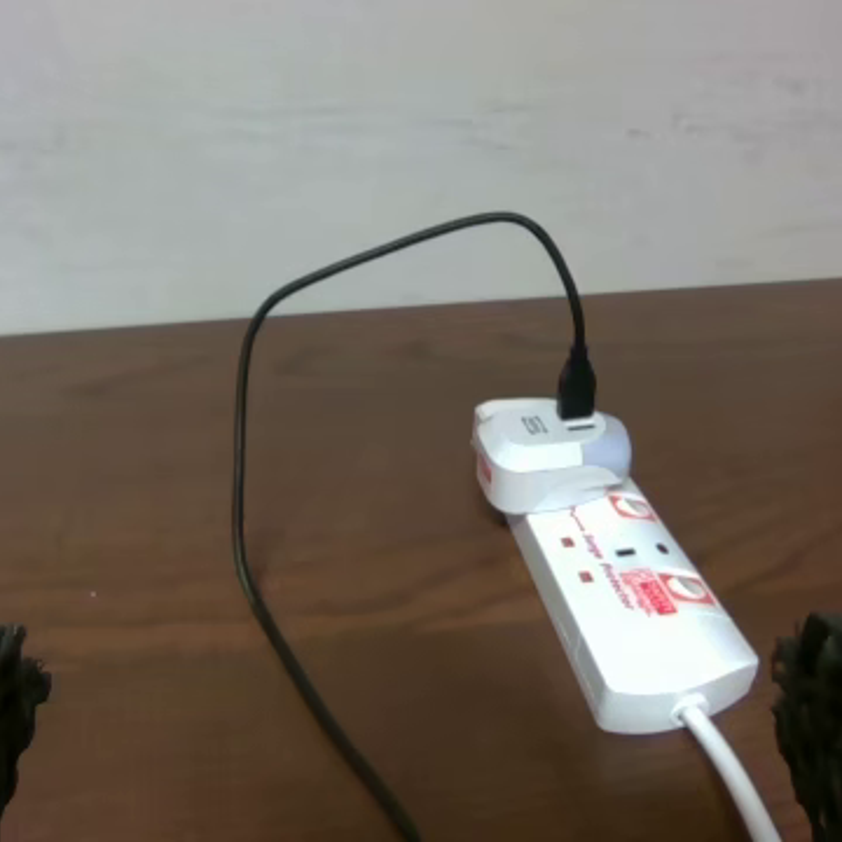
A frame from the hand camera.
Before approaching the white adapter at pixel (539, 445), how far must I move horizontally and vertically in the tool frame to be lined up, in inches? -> It's 2.6 in right and 3.3 in down in the gripper's frame.
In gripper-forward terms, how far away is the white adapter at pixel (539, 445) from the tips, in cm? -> That'd be 23.7 cm.
